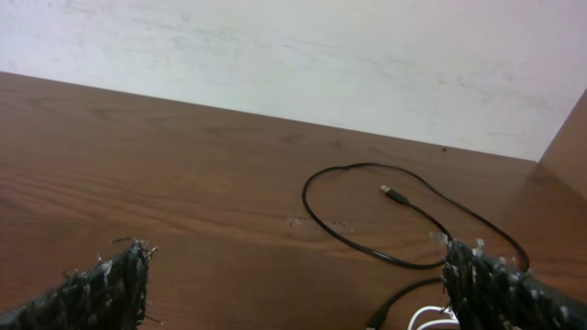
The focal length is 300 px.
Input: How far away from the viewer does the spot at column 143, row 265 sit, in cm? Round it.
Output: Estimated at 9 cm.
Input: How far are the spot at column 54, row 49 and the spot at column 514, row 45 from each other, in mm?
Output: approx 832 mm
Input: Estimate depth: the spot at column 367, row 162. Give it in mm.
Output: 509 mm or so.
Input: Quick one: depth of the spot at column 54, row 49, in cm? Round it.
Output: I'd say 55 cm.
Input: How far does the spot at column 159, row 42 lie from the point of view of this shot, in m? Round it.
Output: Somewhere near 0.54 m.
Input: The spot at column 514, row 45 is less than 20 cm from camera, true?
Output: no
